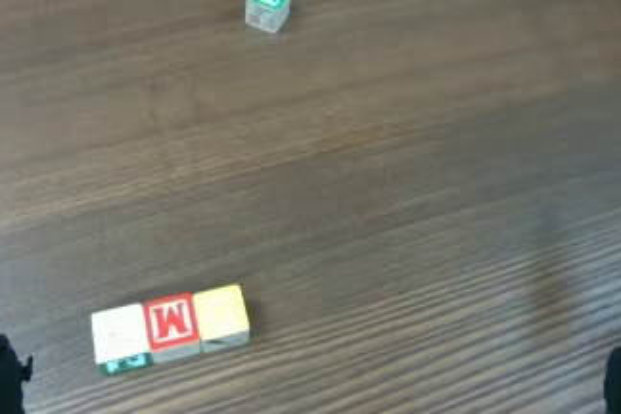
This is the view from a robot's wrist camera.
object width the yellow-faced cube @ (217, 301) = 1in
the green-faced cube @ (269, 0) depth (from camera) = 21in
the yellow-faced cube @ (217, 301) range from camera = 15in
